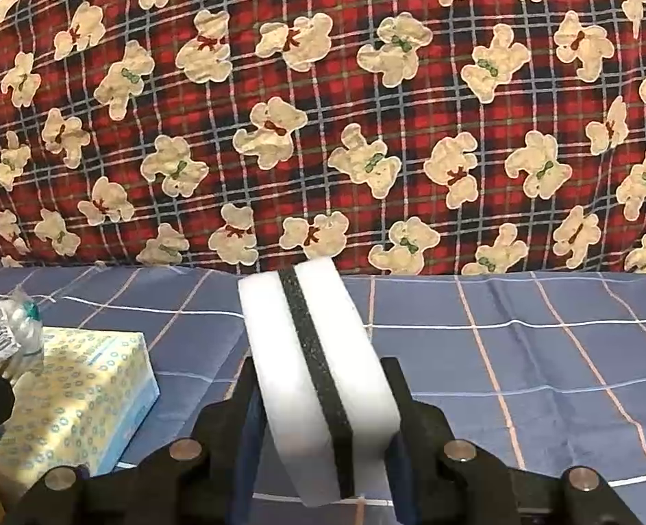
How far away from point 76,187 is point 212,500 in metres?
0.47

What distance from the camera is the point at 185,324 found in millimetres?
358

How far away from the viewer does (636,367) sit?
259mm

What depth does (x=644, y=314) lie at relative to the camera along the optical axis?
32.9 cm

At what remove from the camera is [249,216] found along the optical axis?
1.453 ft

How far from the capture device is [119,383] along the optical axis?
0.699ft

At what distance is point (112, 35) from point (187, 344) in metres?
0.33

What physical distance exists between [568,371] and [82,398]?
0.32 metres

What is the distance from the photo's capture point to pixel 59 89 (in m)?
0.38

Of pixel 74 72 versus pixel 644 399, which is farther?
pixel 74 72

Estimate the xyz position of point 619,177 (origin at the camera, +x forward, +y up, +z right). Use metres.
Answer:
(0.381, 0.094, 0.334)

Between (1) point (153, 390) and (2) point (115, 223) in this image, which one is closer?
(1) point (153, 390)

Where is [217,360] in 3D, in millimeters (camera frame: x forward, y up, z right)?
(310, -75, -81)

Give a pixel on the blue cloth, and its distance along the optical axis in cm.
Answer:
[586,358], 28.1 cm

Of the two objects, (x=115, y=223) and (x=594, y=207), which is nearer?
(x=594, y=207)

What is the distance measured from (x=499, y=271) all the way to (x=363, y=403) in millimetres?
410

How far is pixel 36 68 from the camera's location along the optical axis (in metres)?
0.37

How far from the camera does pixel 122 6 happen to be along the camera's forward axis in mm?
344

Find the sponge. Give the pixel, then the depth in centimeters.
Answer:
(312, 378), 8.9 centimeters
